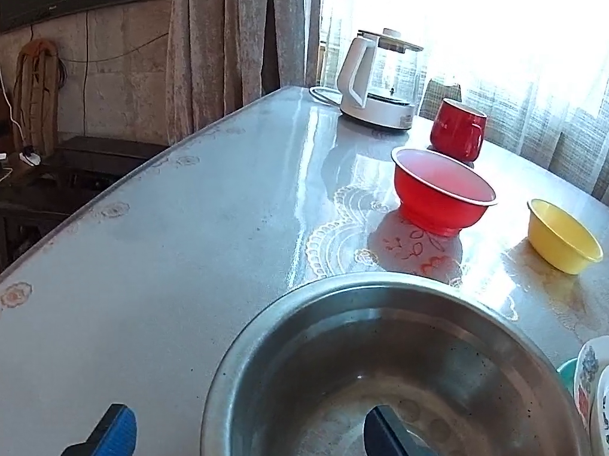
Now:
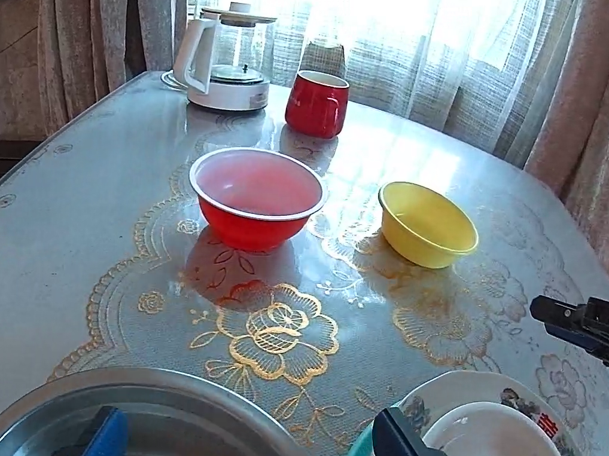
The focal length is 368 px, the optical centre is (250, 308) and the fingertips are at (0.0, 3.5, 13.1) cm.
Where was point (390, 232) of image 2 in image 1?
[537, 237]
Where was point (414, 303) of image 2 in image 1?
[560, 296]
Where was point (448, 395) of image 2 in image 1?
[608, 352]
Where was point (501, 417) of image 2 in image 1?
out of view
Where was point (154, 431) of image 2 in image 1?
[405, 346]
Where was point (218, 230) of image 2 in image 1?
[412, 210]
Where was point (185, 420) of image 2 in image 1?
[445, 330]
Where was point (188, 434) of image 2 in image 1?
[441, 350]
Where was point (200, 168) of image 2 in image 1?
[398, 155]
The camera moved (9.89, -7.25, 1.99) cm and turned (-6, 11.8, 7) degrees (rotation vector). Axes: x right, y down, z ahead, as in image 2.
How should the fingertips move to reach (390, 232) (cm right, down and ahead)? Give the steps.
Match in image 1: (537, 237)
Lens distortion: too large to triangulate
Depth ≈ 32.8 cm
Right of the camera ≈ 13.4 cm
Down from the camera ≈ -7.4 cm
Offset = (right, down, depth) - fingertips = (13.4, -7.4, 32.8) - (0.0, 3.5, 13.1) = (13.4, -10.9, 19.7) cm
Between the fingers? no
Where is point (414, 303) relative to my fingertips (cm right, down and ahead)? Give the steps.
Match in image 1: (560, 296)
Lens distortion: too large to triangulate
Depth ≈ 30.1 cm
Right of the camera ≈ 14.5 cm
Down from the camera ≈ -0.5 cm
Offset = (right, down, depth) - fingertips = (14.5, -0.5, 30.1) - (0.0, 3.5, 13.1) = (14.5, -4.0, 17.0) cm
Between the fingers? no
